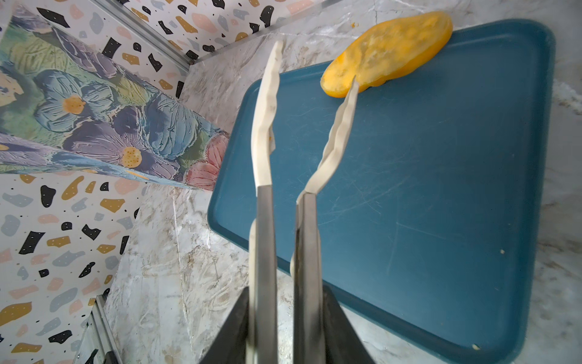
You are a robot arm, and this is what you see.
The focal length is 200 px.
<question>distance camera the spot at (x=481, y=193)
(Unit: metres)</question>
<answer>0.166m</answer>
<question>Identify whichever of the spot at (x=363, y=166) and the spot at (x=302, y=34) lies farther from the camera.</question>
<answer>The spot at (x=302, y=34)</answer>
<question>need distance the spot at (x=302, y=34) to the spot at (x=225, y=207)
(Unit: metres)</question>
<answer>0.315m</answer>
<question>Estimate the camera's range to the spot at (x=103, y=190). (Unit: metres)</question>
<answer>0.586m</answer>
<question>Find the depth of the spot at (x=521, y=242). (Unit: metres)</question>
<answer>0.145m</answer>
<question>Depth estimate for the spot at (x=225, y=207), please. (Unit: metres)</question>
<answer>0.353m</answer>
